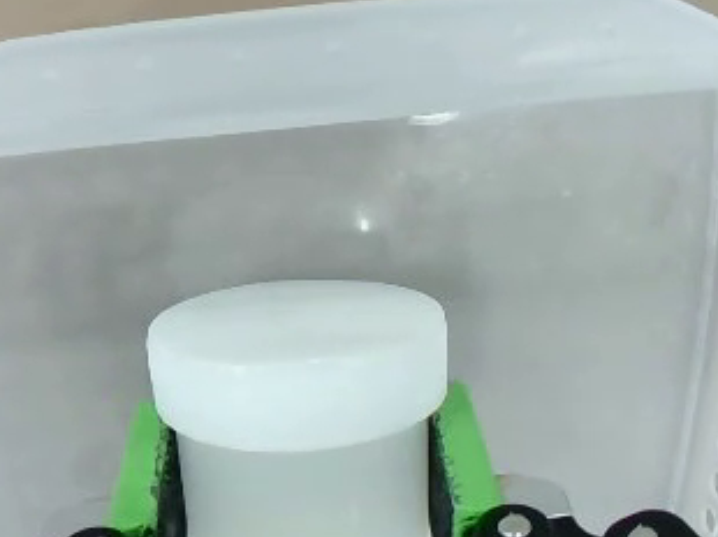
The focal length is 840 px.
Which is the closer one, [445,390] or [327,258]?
[445,390]

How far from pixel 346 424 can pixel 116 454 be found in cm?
7.7

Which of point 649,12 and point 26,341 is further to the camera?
point 26,341

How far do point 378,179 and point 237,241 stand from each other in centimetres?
3.1

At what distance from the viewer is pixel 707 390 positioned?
0.192 m

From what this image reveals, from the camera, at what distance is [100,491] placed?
0.609 ft

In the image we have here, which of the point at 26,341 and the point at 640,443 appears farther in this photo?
the point at 640,443

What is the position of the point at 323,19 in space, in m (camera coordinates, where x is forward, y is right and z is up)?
(0.083, -0.003, 0.025)

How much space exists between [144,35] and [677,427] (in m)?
0.168

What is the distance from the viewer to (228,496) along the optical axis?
13.1 centimetres

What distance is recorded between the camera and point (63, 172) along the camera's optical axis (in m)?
0.155

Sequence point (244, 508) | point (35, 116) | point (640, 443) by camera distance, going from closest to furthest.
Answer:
point (35, 116) < point (244, 508) < point (640, 443)

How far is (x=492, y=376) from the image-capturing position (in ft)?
0.606

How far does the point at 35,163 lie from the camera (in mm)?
154

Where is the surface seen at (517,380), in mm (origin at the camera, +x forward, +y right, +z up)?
(186, 36, -25)

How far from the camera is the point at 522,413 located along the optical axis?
0.190 meters

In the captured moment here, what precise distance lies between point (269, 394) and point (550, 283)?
0.251ft

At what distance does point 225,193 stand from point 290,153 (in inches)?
0.59

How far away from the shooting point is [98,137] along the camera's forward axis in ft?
0.271

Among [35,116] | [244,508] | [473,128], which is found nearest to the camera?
[35,116]

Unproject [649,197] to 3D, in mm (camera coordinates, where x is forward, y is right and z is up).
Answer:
(172, 62, 14)

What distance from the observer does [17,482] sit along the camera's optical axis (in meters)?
0.182

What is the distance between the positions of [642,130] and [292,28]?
0.106 meters
